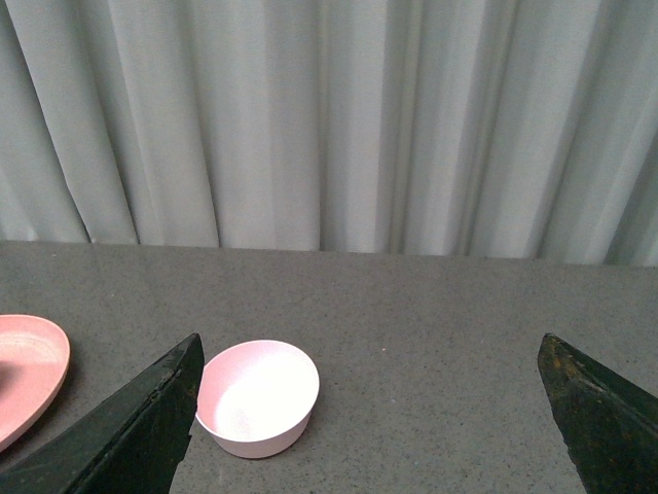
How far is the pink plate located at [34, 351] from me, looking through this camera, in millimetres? 486 mm
